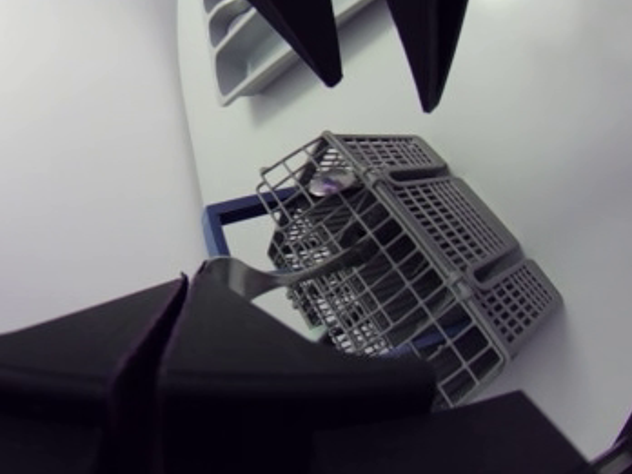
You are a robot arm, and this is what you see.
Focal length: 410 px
Prompt: How far off is the surface at (453, 227) from whoever took this picture?
Response: About 28.9 centimeters.

Prompt: am i right that the surface at (11, 224) is further from camera than the surface at (320, 146)
Yes or no?
Response: yes

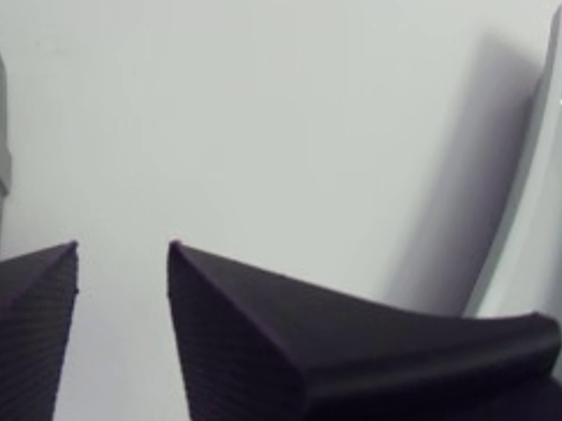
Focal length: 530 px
Prompt: How far off is the surface at (331, 33) from whoever took this picture?
Response: About 29.7 centimeters.

Prompt: am i right that the surface at (357, 35) is further from camera than the surface at (415, 264)
Yes or no?
Response: yes

